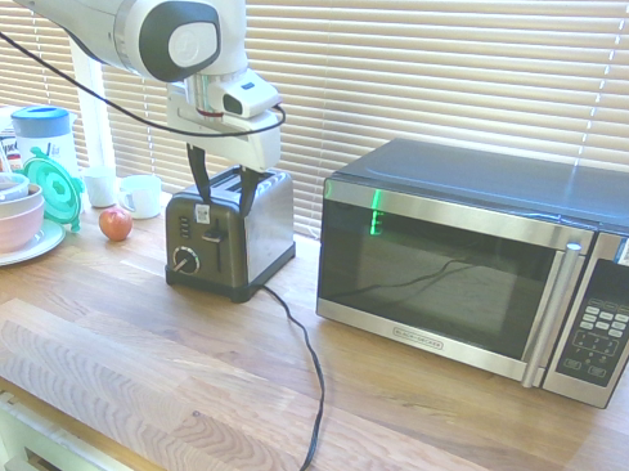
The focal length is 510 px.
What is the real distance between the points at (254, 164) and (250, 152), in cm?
1.7
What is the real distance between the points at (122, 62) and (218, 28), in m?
0.12
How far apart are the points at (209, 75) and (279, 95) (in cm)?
9.4
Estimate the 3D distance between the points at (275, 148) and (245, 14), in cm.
16.3
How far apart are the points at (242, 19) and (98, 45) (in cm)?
17.4
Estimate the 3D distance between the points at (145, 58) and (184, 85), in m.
0.18
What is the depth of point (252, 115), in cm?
64.4
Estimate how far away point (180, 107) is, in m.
0.74
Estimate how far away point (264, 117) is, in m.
0.66
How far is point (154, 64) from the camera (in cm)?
56.2
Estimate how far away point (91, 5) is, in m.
0.58
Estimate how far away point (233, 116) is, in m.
0.67
